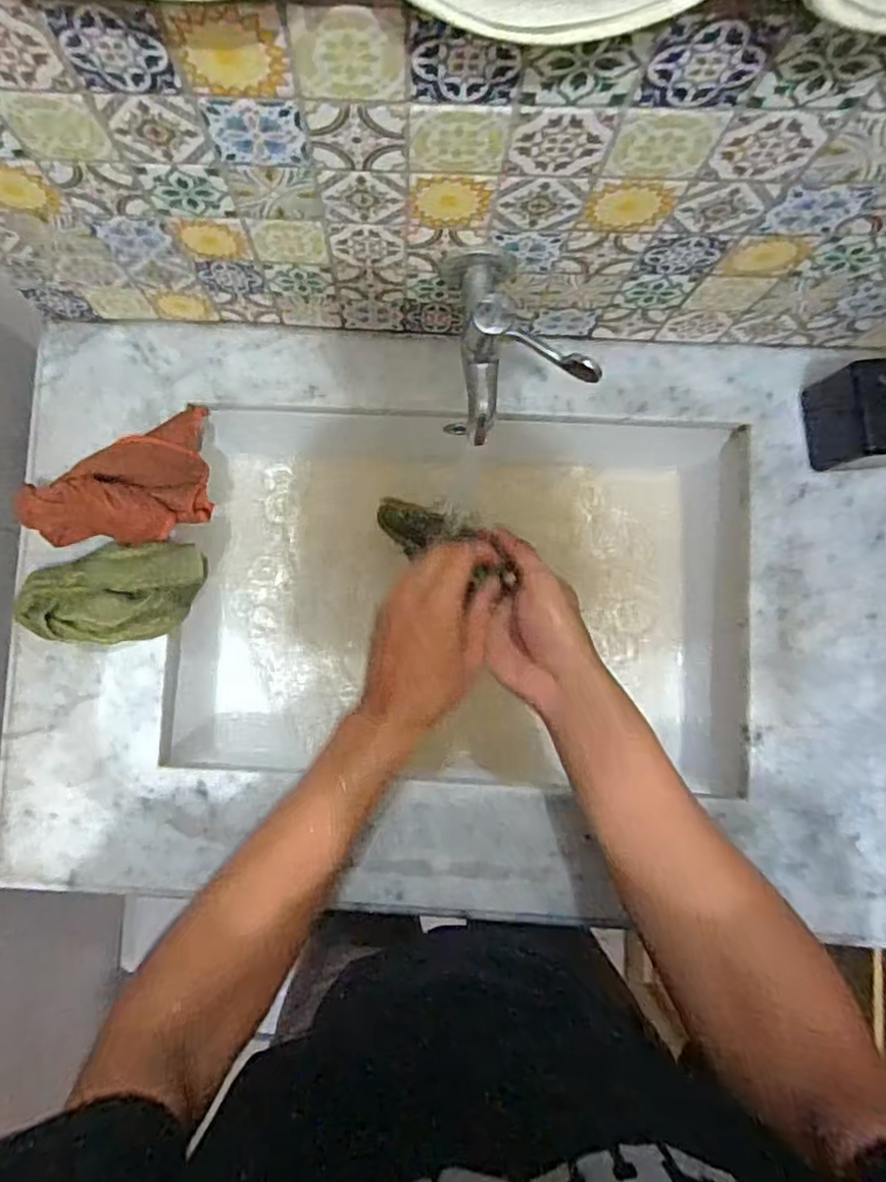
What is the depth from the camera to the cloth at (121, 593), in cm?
53.2
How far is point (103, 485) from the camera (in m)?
0.504
